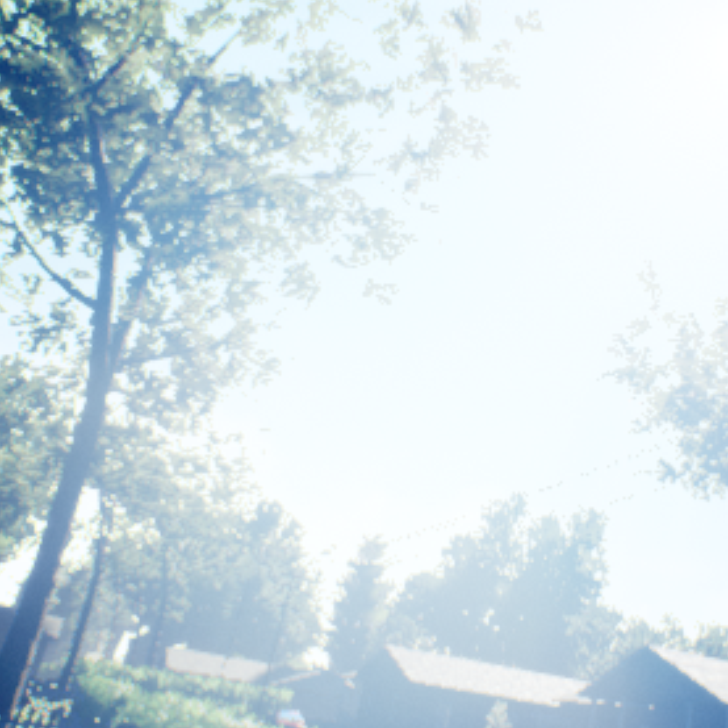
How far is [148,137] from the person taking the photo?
23.0 m

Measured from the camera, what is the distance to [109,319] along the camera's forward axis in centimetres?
2345

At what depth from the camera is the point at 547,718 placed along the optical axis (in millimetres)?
55638

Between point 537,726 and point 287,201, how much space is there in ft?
150

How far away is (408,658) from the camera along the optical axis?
199 feet

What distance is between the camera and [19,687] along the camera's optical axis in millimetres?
21248

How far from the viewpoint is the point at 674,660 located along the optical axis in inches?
1390

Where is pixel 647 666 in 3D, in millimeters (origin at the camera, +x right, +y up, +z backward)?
(13355, -13928, -37489)

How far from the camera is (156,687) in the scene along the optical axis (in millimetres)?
83683

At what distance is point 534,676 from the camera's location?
64.0 meters

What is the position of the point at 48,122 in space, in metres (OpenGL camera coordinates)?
(-7.44, 6.08, -22.79)

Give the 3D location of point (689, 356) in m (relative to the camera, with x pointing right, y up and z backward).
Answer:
(12.60, 0.28, -30.22)

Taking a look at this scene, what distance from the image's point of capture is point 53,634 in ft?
291
